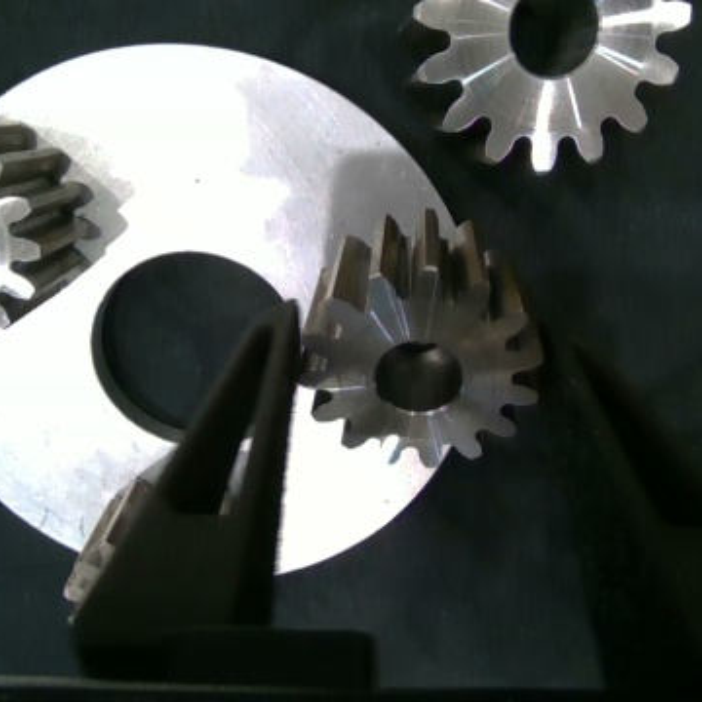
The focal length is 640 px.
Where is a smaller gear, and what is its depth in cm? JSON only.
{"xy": [414, 351], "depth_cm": 11.4}
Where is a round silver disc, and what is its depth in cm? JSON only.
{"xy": [114, 468], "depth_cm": 16.4}
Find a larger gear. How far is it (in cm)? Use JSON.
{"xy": [548, 67], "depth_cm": 12.4}
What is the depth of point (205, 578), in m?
0.070
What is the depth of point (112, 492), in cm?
16.7
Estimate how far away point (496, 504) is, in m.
0.183
